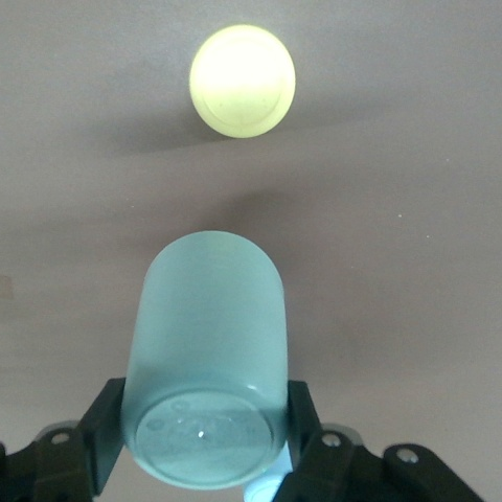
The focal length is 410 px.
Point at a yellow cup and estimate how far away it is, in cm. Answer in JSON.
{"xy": [244, 81], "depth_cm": 21.0}
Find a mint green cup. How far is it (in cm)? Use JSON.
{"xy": [210, 345], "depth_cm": 13.2}
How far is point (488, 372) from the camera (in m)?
0.40
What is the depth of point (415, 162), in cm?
31.5
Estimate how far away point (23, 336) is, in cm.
37.7
